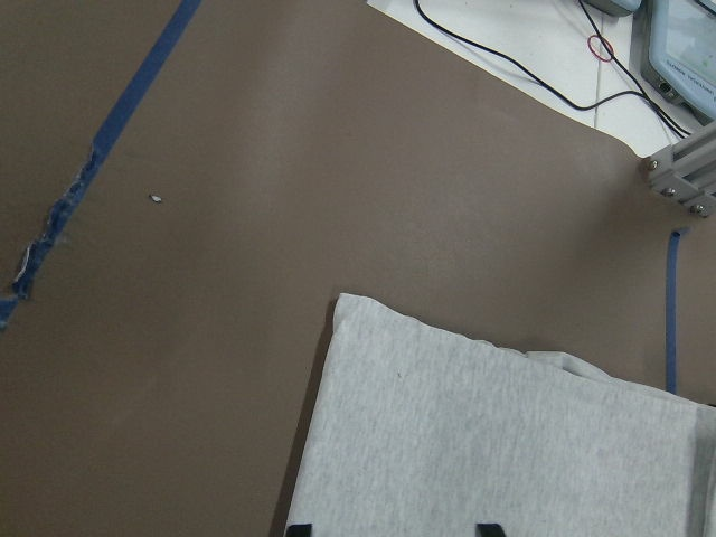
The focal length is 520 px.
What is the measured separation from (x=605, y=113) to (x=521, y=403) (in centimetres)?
45.7

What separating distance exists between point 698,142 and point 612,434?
0.763ft

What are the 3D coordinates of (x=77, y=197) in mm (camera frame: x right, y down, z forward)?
(-140, -37, 259)

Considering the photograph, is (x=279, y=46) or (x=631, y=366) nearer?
(x=279, y=46)

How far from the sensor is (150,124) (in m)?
0.286

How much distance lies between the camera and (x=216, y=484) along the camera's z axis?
0.787 feet

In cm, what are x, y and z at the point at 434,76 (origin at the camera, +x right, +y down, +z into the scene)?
(5.6, -14.3, 38.1)

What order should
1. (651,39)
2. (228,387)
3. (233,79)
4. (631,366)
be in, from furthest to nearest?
(651,39), (631,366), (233,79), (228,387)

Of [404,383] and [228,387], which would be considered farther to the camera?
[404,383]

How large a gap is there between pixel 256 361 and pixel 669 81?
0.655m

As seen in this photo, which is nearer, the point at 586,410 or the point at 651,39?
the point at 586,410

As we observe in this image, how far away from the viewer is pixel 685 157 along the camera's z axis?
0.401 m

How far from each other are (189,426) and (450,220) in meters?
0.201

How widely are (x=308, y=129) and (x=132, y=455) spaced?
0.675 feet

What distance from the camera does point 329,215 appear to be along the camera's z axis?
30.9cm

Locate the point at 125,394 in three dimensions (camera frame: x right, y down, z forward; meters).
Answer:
(-0.106, 0.056, 0.238)

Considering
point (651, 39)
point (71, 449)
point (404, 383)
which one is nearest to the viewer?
point (71, 449)

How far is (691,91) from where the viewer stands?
0.656 meters

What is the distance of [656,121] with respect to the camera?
2.156ft

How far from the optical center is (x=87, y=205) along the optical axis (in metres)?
0.259

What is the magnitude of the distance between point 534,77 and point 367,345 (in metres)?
0.452

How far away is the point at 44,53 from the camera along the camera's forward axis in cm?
27.7

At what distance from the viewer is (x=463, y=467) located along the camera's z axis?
11.25 inches
